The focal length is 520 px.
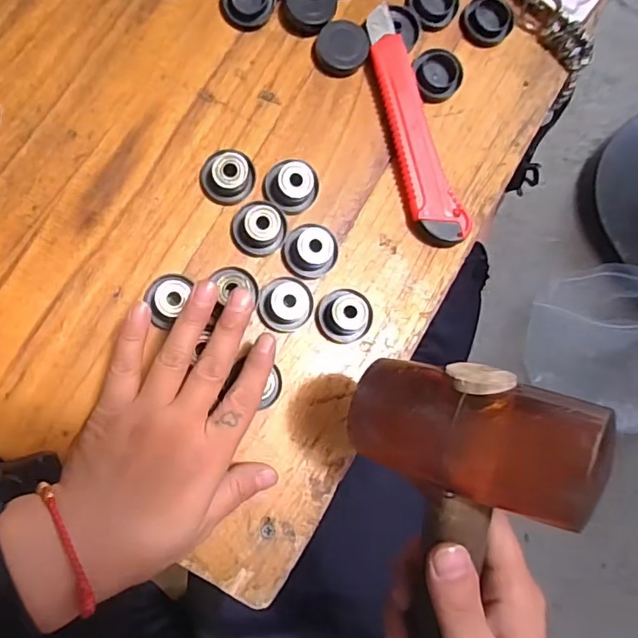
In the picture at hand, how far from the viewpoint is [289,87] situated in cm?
34.5

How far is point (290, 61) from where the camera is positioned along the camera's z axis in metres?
0.348

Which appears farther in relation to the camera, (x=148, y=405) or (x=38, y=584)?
(x=148, y=405)

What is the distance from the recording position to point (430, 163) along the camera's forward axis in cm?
35.2

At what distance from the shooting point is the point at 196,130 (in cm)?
32.4

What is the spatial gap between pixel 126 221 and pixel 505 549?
268mm

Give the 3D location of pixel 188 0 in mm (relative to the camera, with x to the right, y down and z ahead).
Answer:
(-87, -203, 335)

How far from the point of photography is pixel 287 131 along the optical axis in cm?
33.9

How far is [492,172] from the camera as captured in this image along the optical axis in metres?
0.373

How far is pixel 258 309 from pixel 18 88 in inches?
7.85

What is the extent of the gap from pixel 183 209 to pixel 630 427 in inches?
34.52

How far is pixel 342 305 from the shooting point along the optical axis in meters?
0.318

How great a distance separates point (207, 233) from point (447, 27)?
0.216 m

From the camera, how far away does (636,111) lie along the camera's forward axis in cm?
108.9

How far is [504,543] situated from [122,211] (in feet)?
0.893

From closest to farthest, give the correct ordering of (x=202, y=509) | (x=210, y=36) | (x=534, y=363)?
1. (x=202, y=509)
2. (x=210, y=36)
3. (x=534, y=363)

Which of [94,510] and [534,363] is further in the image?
[534,363]

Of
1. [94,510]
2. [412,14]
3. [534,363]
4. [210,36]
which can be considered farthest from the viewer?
[534,363]

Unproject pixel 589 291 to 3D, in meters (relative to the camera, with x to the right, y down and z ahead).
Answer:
(0.436, -0.041, 0.985)

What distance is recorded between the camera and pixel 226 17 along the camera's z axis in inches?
13.29

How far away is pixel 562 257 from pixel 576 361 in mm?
178

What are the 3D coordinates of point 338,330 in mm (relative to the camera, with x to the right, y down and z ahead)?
(7, 8, 320)
